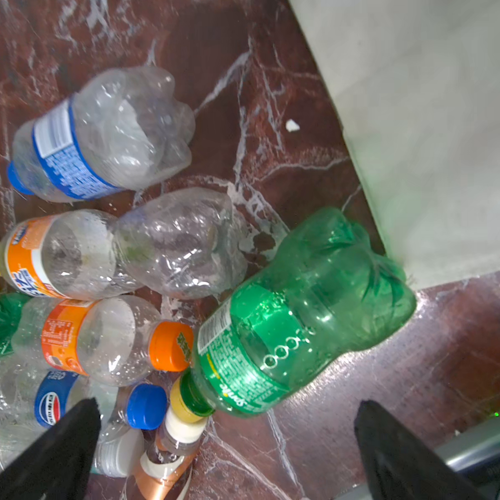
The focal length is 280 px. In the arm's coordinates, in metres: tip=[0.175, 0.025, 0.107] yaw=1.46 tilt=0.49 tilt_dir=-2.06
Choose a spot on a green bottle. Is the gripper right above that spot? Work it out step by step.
Green bottle: at (293, 320)
Going straight down, the gripper lands at: (261, 342)
Offset right in the image ≈ 0.014 m
Offset up in the image ≈ 0.013 m
Image right, in the arm's axes = (cos(yaw), sin(yaw)) = (cos(1.46), sin(1.46)) = (0.111, 0.994)
Image up, in the arm's axes = (-sin(yaw), cos(yaw)) = (-0.994, 0.111)
Move = offset right × image right + offset up × image up = 0.014 × (0.111, 0.994) + 0.013 × (-0.994, 0.111) = (-0.011, 0.015) m
Target = tip + move = (0.175, 0.025) + (-0.011, 0.015) = (0.164, 0.040) m
Distance to move = √((-0.011)² + 0.015²) = 0.019 m
Lined up (within 0.02 m)? 0.019 < 0.02, so yes
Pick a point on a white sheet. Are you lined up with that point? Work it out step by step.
White sheet: at (483, 129)
Going straight down, the gripper lands at: (261, 342)
Offset right in the image ≈ 0.078 m
Offset up in the image ≈ 0.087 m
Image right, in the arm's axes = (cos(yaw), sin(yaw)) = (cos(1.46), sin(1.46)) = (0.111, 0.994)
Image up, in the arm's axes = (-sin(yaw), cos(yaw)) = (-0.994, 0.111)
Move = offset right × image right + offset up × image up = 0.078 × (0.111, 0.994) + 0.087 × (-0.994, 0.111) = (-0.078, 0.087) m
Target = tip + move = (0.175, 0.025) + (-0.078, 0.087) = (0.097, 0.112) m
Distance to move = √((-0.078)² + 0.087²) = 0.117 m
Lined up (within 0.02 m)? 0.117 ≥ 0.02, so no
